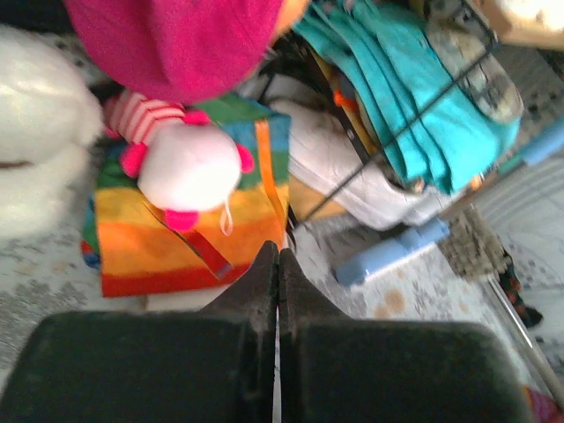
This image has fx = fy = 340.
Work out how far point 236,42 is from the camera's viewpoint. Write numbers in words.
Two hundred seventy-eight millimetres.
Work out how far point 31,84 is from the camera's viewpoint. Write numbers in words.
Two hundred sixty-three millimetres.
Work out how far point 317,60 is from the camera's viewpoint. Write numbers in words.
Four hundred seventeen millimetres.
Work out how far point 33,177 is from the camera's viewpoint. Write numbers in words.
Three hundred nineteen millimetres.
